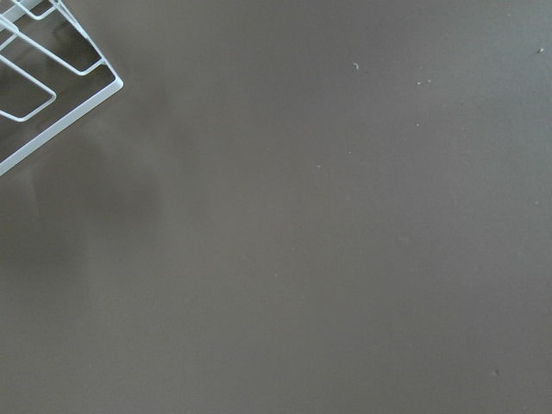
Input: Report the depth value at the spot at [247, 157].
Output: 37.7cm
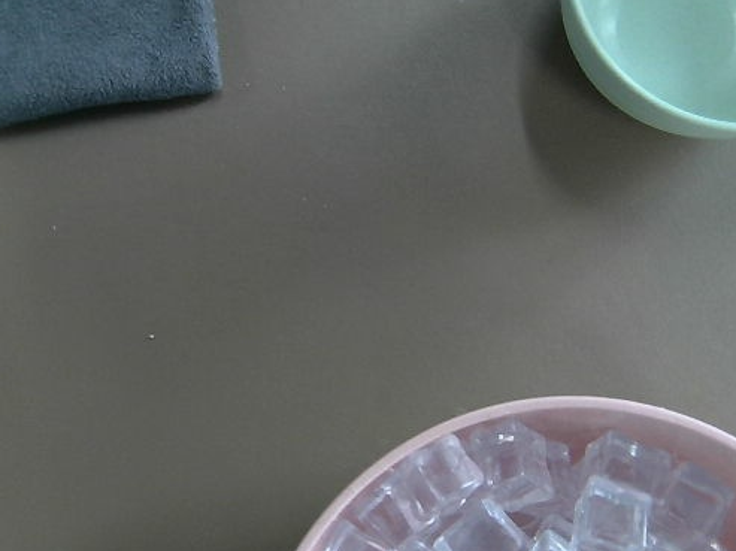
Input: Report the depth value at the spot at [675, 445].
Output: 23.0cm
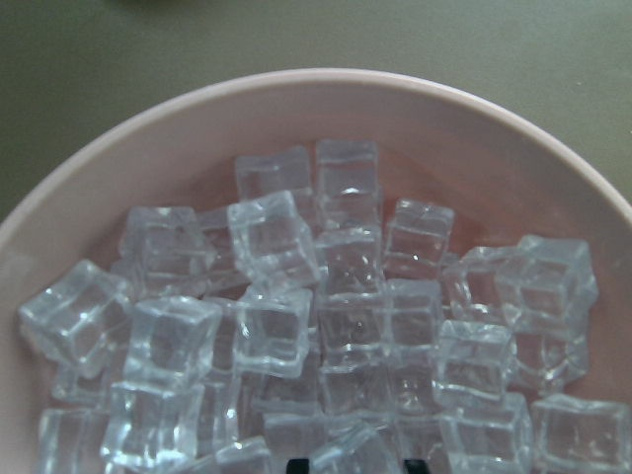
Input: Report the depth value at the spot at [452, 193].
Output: 15.9cm
